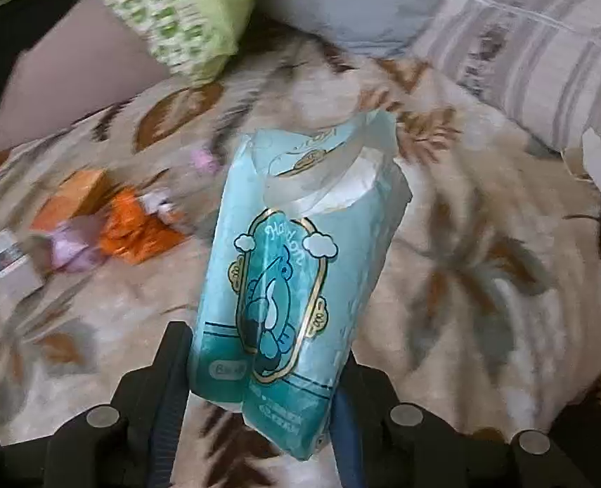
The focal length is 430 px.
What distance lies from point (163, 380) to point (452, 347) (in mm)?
214

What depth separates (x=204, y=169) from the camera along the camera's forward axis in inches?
16.85

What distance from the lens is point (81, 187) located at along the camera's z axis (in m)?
0.41

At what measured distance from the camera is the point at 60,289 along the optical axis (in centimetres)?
34.3

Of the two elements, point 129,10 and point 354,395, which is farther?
point 129,10

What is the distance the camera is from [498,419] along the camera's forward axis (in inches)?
9.09

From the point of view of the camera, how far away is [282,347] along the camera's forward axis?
96 mm

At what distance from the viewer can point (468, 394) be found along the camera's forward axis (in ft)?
0.78

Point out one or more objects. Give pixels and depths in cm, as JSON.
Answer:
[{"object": "orange wrapper", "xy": [138, 228], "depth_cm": 33.9}, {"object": "leaf-patterned blanket", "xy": [468, 288], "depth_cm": 28.7}, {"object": "small white box", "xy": [8, 257], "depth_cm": 32.6}, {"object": "teal tissue packet", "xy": [292, 274], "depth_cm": 9.5}, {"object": "orange box", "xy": [71, 200], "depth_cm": 39.7}]

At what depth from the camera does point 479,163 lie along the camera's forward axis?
38.1 cm

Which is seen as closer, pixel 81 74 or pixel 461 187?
pixel 461 187

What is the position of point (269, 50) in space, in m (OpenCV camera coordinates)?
(-0.045, -0.311, 0.645)

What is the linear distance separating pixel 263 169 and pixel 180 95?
548 millimetres

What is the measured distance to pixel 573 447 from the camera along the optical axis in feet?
0.73

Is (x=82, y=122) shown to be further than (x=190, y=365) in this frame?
Yes

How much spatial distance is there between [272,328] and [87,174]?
1.332ft

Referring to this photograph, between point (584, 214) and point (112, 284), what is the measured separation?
41.3 cm

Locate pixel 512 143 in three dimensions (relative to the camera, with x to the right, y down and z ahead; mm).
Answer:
(219, -99, 398)
